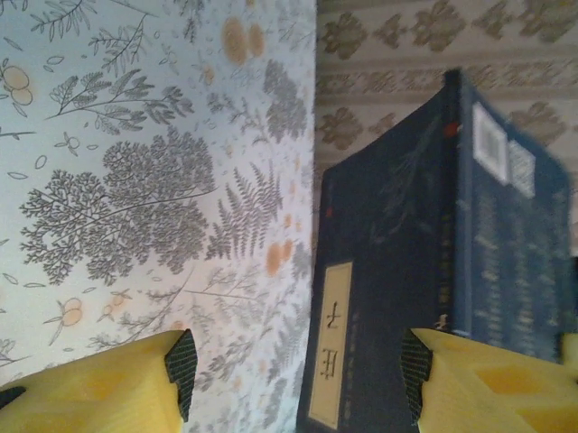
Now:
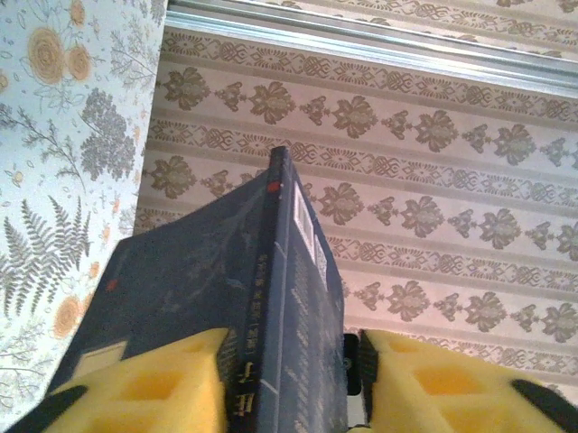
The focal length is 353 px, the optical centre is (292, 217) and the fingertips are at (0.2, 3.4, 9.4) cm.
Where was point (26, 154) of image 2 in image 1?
[232, 130]
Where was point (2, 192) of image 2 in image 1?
[222, 163]
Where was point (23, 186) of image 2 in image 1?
[233, 156]
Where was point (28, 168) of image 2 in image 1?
[234, 141]
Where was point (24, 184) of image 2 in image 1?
[233, 155]
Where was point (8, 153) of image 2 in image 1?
[220, 132]
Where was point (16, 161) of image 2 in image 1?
[226, 137]
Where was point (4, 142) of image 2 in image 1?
[218, 123]
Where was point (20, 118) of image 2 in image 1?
[224, 101]
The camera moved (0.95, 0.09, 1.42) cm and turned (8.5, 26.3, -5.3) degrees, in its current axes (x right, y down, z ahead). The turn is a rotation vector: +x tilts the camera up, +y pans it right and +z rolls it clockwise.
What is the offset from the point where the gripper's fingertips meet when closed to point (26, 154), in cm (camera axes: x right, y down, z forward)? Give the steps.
Match in image 1: (232, 130)
Lens distortion: small, but the point shifts too little to triangulate reliably
Depth ≈ 25.7 cm
Right of the camera ≈ -19.6 cm
Down from the camera ≈ -4.6 cm
Offset = (right, down, depth) - fingertips = (-19.6, -4.6, 25.7) - (0.2, 3.4, 9.4) = (-19.8, -8.0, 16.3) cm
Would closing now pinch that exact spot? no
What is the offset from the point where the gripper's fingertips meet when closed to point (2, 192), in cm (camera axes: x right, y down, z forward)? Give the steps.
Match in image 1: (222, 163)
Lens distortion: small, but the point shifts too little to triangulate reliably
Depth ≈ 24.0 cm
Right of the camera ≈ -20.0 cm
Down from the camera ≈ -1.7 cm
Offset = (right, down, depth) - fingertips = (-20.0, -1.7, 24.0) - (0.2, 3.4, 9.4) = (-20.2, -5.1, 14.6) cm
Would closing now pinch that exact spot? no
